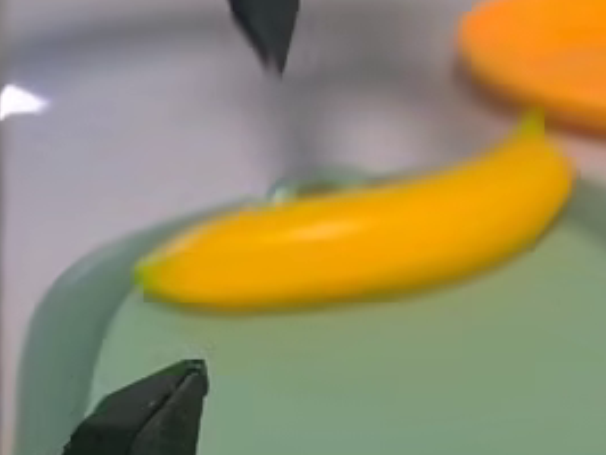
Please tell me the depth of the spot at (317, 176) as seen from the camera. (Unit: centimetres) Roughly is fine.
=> 35 cm.
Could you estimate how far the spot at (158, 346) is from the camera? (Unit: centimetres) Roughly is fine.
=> 25 cm.
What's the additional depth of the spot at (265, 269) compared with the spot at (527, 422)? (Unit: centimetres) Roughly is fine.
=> 6 cm.
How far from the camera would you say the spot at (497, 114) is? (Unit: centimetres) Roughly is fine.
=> 38 cm.
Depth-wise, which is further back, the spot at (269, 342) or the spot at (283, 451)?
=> The spot at (269, 342).
